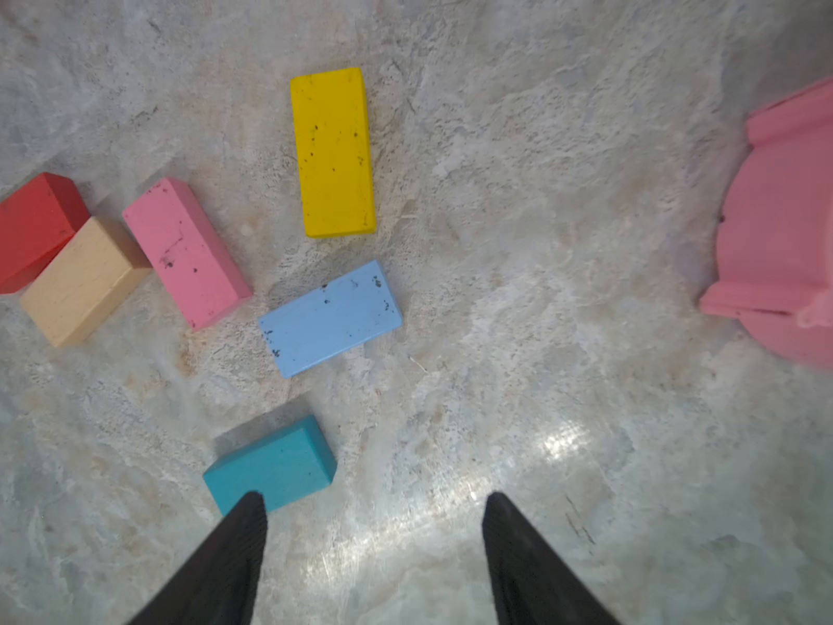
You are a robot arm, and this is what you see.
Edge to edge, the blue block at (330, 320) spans 0.029 m.
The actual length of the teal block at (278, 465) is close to 0.062 m.
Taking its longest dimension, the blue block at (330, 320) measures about 0.061 m.
